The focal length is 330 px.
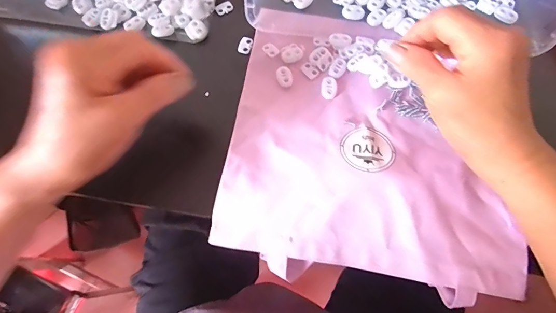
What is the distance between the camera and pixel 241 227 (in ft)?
0.932

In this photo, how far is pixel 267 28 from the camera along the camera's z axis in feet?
1.130

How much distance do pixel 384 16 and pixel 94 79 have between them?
273 mm

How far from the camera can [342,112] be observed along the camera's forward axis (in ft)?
1.035

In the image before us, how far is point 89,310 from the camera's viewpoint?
37.30 inches

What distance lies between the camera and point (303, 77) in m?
0.330

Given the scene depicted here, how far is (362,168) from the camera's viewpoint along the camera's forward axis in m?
0.285

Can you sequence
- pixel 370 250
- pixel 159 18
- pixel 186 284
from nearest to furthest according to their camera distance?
pixel 370 250
pixel 159 18
pixel 186 284

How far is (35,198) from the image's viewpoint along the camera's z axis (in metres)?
0.225

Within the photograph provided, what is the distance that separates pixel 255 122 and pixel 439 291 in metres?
0.211

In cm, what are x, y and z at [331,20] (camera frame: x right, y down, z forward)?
(5.6, -14.1, 34.5)

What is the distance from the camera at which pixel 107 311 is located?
969 millimetres

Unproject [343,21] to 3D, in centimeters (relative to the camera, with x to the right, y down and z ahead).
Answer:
(6.7, -13.9, 34.4)

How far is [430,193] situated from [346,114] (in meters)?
0.101

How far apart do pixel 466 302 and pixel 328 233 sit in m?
0.116

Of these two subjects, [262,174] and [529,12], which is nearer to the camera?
[262,174]

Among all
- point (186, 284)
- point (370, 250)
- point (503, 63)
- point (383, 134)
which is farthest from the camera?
point (186, 284)

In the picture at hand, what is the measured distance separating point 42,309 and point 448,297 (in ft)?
2.588

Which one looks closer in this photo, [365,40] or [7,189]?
[7,189]

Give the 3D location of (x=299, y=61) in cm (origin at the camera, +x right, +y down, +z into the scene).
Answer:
(2.2, -9.6, 33.5)

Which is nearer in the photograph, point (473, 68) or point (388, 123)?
point (473, 68)

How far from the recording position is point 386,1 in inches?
13.64

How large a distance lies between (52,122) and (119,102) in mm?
43
